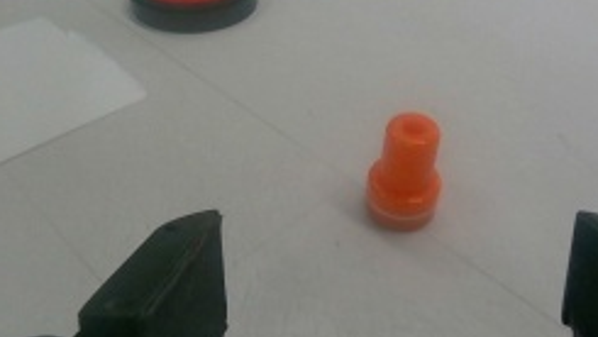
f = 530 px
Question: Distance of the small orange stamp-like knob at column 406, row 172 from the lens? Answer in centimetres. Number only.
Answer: 17.3

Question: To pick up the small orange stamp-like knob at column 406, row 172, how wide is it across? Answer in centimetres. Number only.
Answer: 2.3

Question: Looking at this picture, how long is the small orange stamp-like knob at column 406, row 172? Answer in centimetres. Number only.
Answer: 4.0

